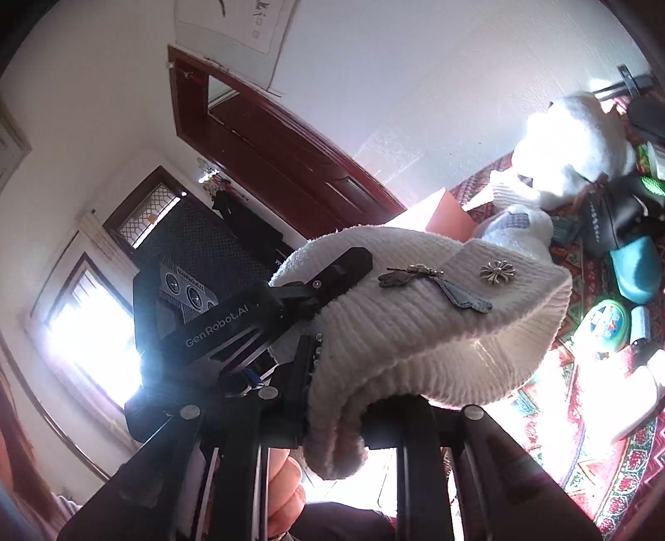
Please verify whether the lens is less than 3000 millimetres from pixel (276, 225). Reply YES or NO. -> YES.
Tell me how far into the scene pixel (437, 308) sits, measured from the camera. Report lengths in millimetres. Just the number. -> 93
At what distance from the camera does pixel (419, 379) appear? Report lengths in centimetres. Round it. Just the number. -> 8
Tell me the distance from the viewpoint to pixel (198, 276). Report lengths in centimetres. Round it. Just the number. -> 216
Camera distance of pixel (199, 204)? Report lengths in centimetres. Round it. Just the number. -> 224
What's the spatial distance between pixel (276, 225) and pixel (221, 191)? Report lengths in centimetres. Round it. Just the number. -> 57
